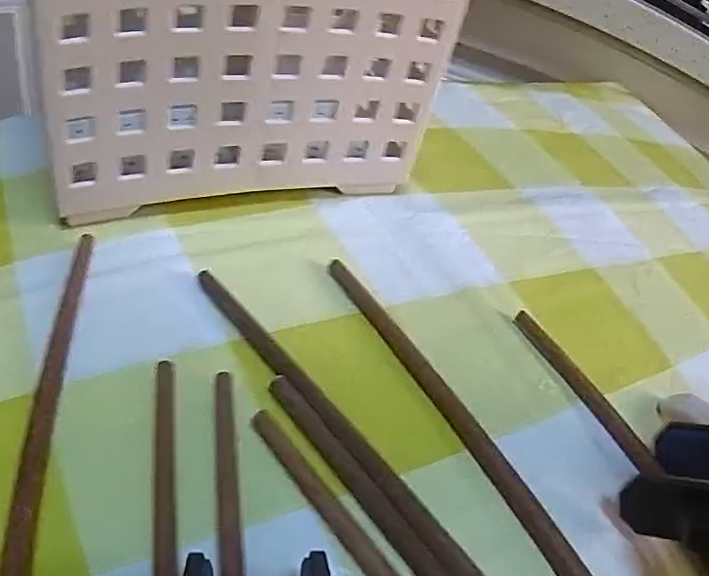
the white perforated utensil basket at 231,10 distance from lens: 17.0 cm.
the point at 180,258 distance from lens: 19.8 cm.
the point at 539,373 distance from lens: 19.9 cm.
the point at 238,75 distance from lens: 18.9 cm.
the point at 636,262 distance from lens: 27.6 cm.
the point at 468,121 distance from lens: 34.0 cm.
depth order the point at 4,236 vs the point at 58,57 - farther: The point at 4,236.
